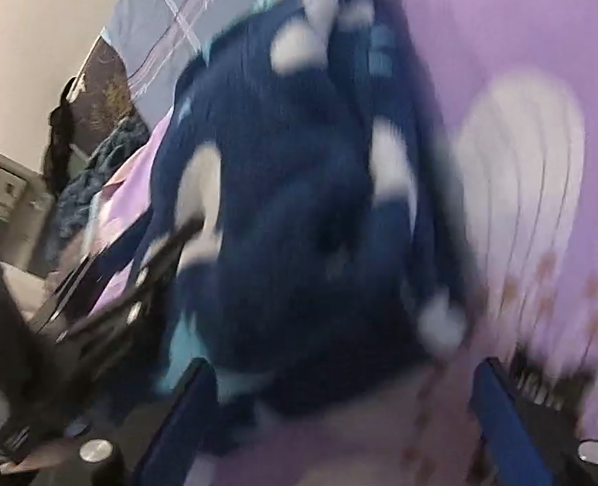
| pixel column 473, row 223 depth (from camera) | 6.1in |
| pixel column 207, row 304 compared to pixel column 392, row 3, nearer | Pixel column 207, row 304 |
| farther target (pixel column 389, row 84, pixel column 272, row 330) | Pixel column 389, row 84 |
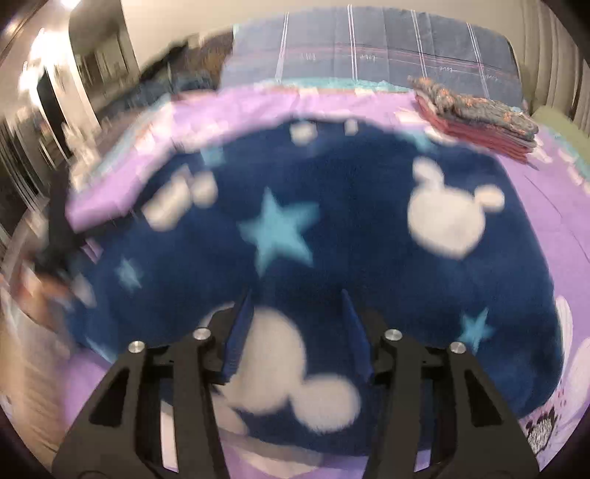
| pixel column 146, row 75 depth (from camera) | 38.7in |
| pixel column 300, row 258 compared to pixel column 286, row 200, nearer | Pixel column 300, row 258 |
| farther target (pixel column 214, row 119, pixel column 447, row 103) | Pixel column 214, row 119 |
